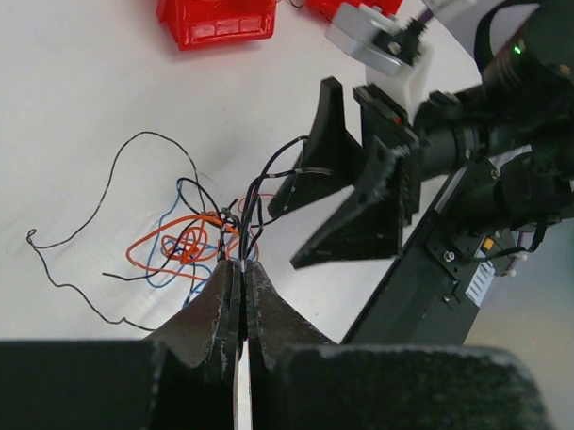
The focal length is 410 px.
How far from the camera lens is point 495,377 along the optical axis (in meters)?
0.031

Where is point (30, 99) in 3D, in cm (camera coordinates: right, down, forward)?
(-25.1, -11.4, 37.2)

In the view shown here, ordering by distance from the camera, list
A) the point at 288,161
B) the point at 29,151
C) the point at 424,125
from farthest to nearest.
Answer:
the point at 288,161, the point at 29,151, the point at 424,125

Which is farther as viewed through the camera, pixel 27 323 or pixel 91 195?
pixel 91 195

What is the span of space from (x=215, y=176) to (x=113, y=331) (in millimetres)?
188

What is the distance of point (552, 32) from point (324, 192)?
0.621 ft

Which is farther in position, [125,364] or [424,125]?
[424,125]

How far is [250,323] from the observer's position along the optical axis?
0.282 ft

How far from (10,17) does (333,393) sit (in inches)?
19.74

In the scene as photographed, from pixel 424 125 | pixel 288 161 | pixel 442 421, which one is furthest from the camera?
pixel 288 161

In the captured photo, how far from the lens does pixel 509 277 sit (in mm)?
604

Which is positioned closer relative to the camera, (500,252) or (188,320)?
(188,320)

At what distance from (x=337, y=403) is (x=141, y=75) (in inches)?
18.16

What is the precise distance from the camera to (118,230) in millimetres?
376

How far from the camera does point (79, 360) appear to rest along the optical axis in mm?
29

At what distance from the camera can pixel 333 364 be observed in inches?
1.20

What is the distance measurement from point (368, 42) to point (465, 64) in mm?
520

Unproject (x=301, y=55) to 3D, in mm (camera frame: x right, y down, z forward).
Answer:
(17, -206, 529)

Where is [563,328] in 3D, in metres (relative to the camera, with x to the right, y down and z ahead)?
(0.408, 0.170, 0.629)

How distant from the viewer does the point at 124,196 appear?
388 mm

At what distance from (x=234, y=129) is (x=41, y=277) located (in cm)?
25.2

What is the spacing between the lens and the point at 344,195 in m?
0.495

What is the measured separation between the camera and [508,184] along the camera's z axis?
504 millimetres
